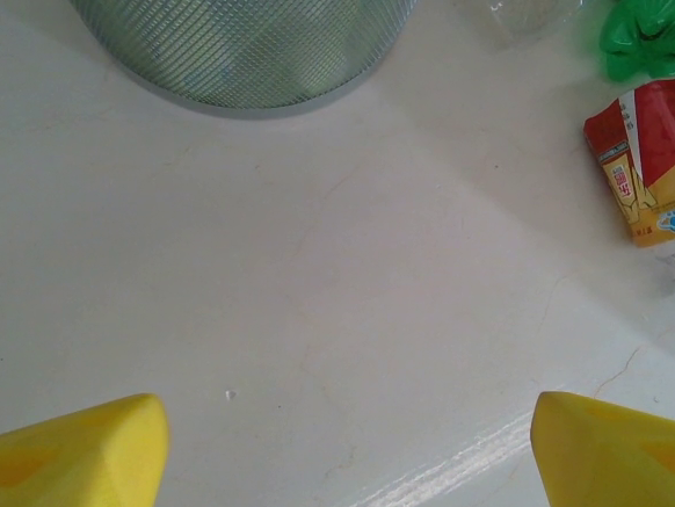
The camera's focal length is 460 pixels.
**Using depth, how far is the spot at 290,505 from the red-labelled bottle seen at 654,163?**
0.277 metres

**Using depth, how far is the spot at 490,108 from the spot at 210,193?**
0.189 metres

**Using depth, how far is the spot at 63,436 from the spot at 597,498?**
0.086 metres

